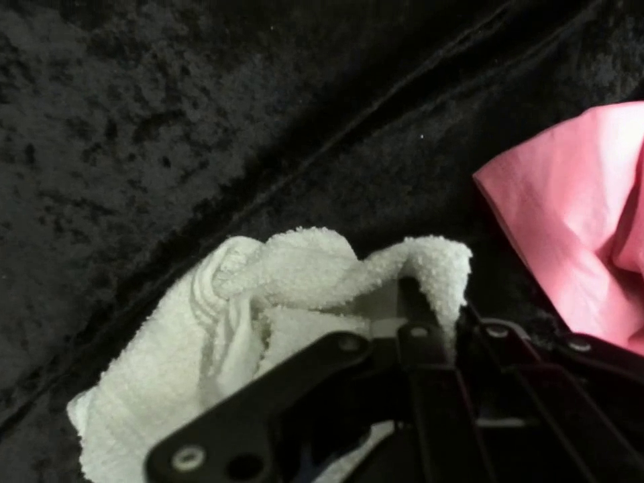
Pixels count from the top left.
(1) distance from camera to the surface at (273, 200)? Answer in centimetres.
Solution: 22.0
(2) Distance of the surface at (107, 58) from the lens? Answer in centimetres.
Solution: 19.6
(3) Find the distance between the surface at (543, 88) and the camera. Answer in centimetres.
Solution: 24.5
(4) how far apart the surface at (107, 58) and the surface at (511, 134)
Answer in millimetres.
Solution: 186
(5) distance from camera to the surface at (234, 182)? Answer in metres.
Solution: 0.214
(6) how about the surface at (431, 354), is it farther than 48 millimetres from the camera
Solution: yes
